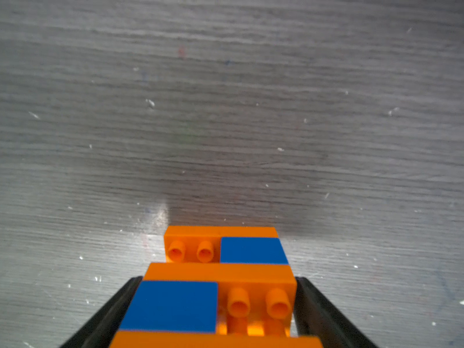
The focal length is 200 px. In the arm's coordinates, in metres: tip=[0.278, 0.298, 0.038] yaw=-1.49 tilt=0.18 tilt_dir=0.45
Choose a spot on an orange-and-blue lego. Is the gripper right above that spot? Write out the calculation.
Orange-and-blue lego: pixel (219, 271)
Going straight down, the gripper lands at: (229, 250)
Error right in the picture ~ -0.003 m
Error up in the picture ~ 0.016 m (as if seen from straight overhead; perspective puts the point's pixel below the landing spot)
Picture right, in the arm's axes = (cos(yaw), sin(yaw)) = (cos(-1.49), sin(-1.49)) = (0.081, -0.997)
Picture up, in the arm's axes = (-sin(yaw), cos(yaw)) = (0.997, 0.081)
Move = error right * picture right + error up * picture up = -0.003 * (0.081, -0.997) + 0.016 * (0.997, 0.081) = (0.016, 0.004) m
New position = tip + move = (0.278, 0.298) + (0.016, 0.004) = (0.294, 0.302) m
Length of the move = sqrt(0.016**2 + 0.004**2) = 0.016 m
Lined up (within 0.02 m)? 0.016 < 0.02, so yes
